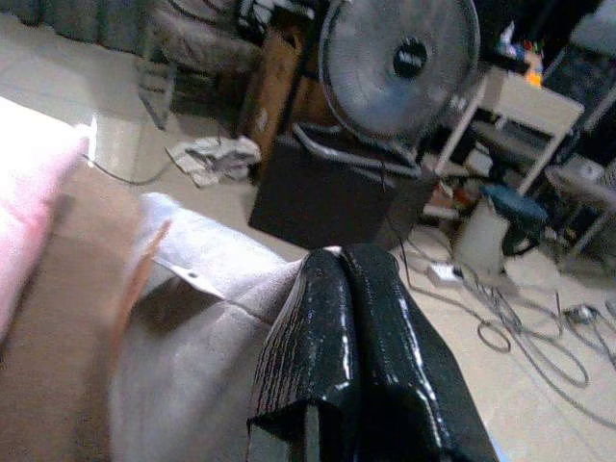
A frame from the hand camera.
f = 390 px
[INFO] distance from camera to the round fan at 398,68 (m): 1.04
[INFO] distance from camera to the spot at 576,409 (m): 1.08
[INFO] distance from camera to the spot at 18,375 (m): 0.25
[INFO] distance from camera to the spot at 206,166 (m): 1.42
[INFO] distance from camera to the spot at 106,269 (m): 0.36
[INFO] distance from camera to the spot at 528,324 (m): 1.36
